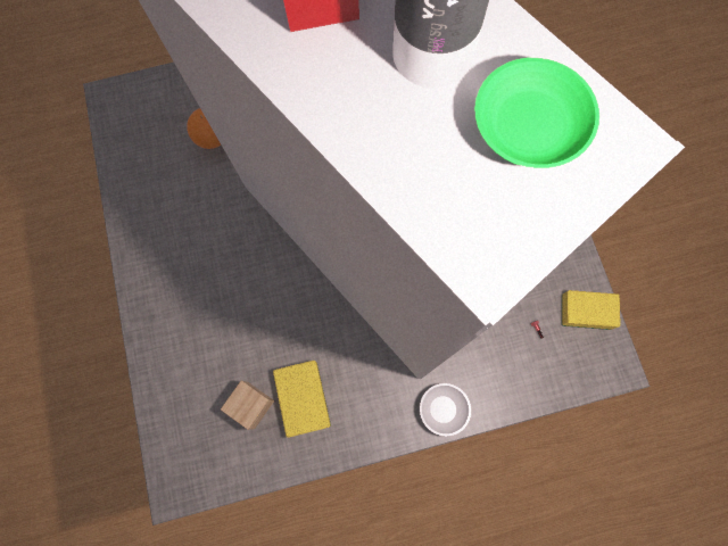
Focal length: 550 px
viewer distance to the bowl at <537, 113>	39.3cm.
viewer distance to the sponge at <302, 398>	89.0cm.
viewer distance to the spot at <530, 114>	39.3cm.
